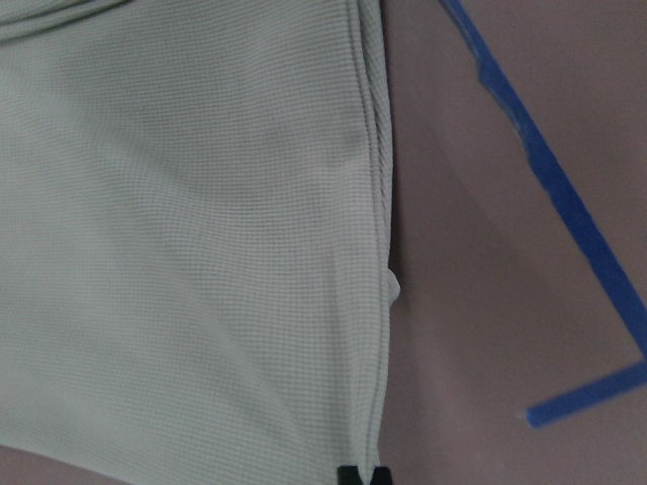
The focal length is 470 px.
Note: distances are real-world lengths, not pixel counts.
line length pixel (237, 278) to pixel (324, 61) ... 10 centimetres.
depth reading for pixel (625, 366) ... 19 centimetres.
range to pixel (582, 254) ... 19 centimetres.
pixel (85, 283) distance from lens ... 25 centimetres.
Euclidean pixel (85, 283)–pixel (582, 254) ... 24 centimetres.
